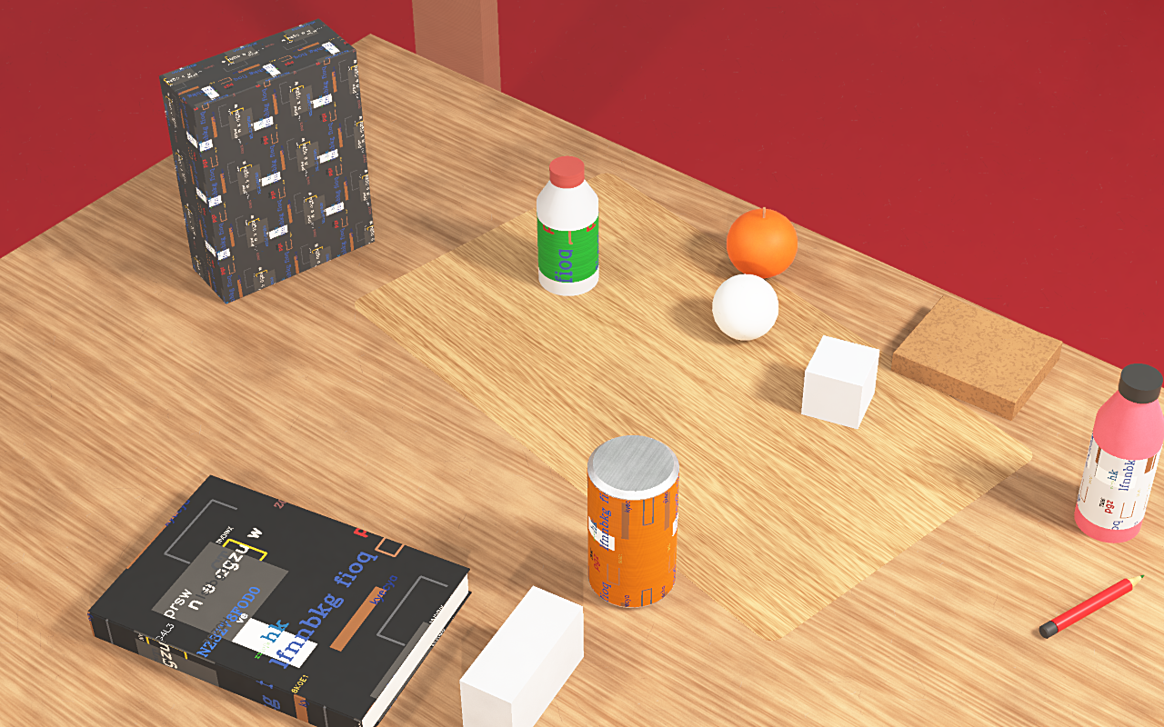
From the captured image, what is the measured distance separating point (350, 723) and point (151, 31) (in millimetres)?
2741

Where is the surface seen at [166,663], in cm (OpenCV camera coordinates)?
(-30.1, 21.8, 141.3)

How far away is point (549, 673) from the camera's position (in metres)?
1.366

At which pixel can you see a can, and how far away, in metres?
(632, 521), 1.387 metres

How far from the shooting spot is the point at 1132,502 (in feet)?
4.827

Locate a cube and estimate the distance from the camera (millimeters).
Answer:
(839, 382), 1573 millimeters

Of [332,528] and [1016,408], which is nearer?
[332,528]

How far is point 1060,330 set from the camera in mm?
3135

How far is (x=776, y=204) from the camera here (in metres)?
3.395

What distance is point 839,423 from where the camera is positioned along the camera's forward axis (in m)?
1.600

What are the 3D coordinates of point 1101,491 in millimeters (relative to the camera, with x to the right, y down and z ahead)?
(392, 96, 1471)

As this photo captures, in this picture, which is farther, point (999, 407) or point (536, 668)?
point (999, 407)

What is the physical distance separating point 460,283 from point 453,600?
1.288 ft

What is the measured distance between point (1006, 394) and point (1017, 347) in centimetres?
6.2

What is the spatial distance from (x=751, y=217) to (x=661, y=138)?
72.88 inches

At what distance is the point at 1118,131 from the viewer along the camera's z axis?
355.6 centimetres

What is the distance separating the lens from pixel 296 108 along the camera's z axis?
1.653 metres

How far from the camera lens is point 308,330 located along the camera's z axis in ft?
5.573
